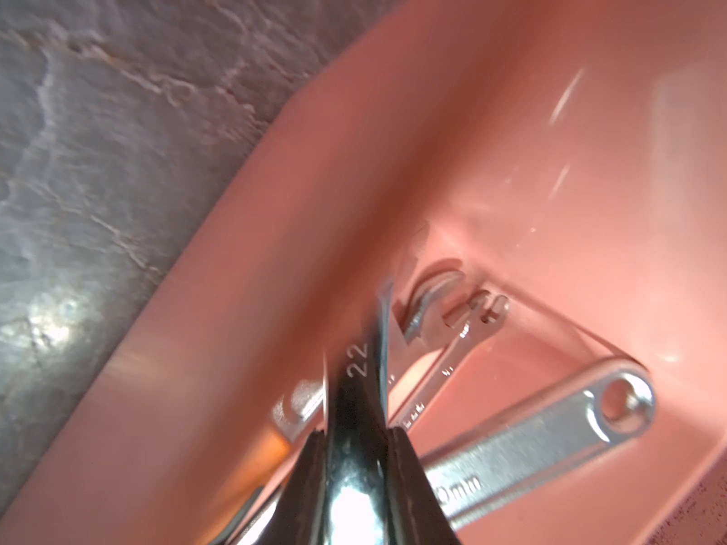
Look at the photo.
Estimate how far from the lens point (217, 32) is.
7.3cm.
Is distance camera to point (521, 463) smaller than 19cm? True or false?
True.
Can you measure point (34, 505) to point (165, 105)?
12.3cm.
